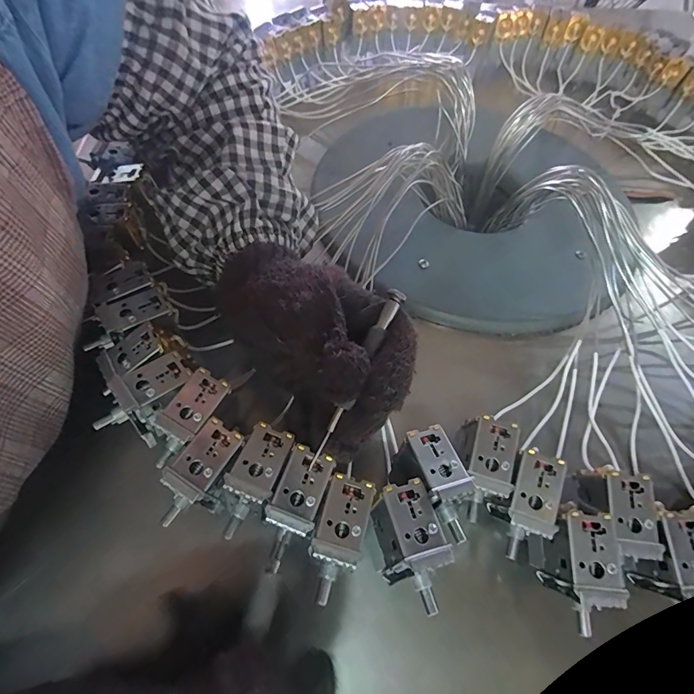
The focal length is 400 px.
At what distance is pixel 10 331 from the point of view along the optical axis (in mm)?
186

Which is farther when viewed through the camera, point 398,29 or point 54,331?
point 398,29

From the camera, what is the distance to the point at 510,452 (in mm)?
205

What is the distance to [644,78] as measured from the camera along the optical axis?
1.640 ft

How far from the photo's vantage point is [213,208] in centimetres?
25.0

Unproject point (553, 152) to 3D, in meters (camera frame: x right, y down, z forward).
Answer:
(0.241, -0.227, 0.462)

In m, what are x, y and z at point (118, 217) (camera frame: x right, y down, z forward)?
(-0.165, -0.093, 0.285)

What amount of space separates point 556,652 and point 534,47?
766 mm

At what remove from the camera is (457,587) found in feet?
1.701

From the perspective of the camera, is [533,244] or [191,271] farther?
[533,244]

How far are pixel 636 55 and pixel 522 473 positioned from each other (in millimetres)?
596

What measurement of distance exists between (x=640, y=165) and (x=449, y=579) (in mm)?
549

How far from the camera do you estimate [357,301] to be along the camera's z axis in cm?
21.1

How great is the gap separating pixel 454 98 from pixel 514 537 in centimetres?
37.0

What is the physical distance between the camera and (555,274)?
1.145 ft

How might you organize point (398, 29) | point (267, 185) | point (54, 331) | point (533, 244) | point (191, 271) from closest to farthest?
point (54, 331) → point (267, 185) → point (191, 271) → point (533, 244) → point (398, 29)

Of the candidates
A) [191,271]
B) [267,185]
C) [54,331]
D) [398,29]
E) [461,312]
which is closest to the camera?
[54,331]

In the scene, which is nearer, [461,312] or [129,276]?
[129,276]

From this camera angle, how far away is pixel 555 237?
369 millimetres

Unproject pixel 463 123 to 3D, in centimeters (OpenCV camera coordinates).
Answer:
(11.1, -21.2, 37.6)

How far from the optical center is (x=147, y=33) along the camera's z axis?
22.3 centimetres

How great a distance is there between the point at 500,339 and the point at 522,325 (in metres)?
0.023

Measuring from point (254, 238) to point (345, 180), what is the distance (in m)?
0.120
